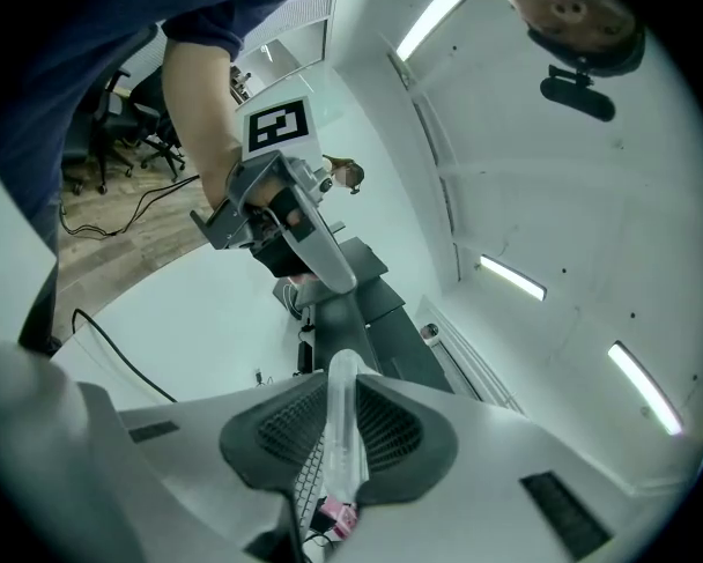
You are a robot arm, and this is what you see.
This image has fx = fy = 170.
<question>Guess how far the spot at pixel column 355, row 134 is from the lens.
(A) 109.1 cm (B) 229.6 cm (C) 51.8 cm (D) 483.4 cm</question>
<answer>B</answer>
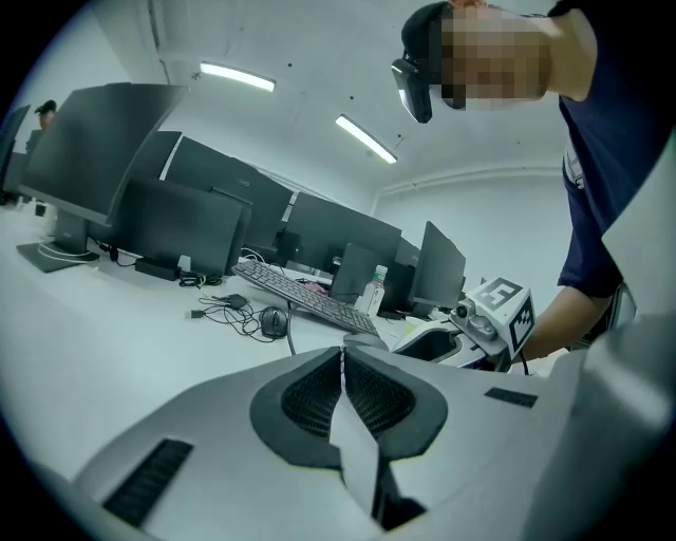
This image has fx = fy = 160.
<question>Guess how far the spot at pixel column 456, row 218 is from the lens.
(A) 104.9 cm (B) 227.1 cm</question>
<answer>B</answer>
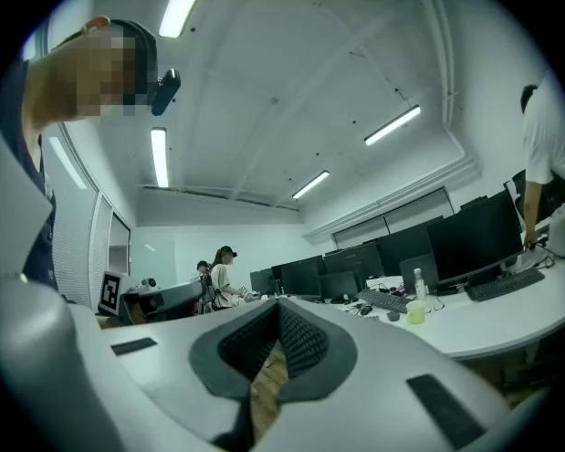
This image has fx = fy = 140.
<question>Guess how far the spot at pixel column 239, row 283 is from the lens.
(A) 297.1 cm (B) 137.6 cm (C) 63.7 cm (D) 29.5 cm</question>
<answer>A</answer>
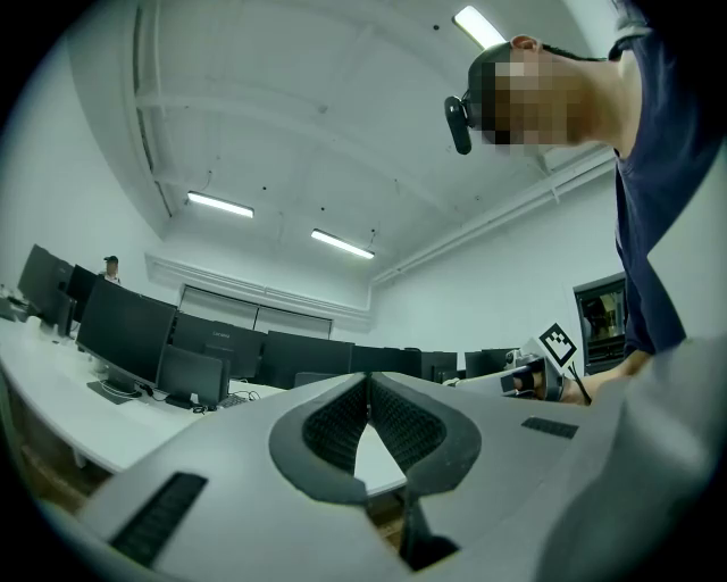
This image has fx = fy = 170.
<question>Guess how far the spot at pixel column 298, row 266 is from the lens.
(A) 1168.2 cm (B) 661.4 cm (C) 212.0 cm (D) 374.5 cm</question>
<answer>D</answer>
